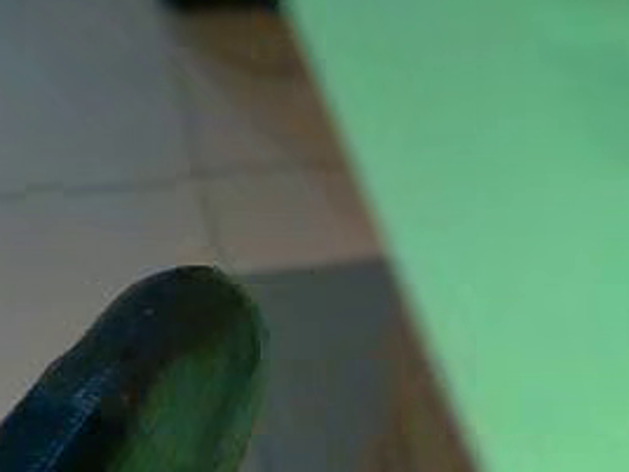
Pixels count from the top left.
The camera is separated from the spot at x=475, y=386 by twenty-five centimetres.
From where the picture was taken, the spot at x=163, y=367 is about eight centimetres away.
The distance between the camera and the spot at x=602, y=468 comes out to twenty-four centimetres.
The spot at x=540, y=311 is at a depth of twenty-seven centimetres.
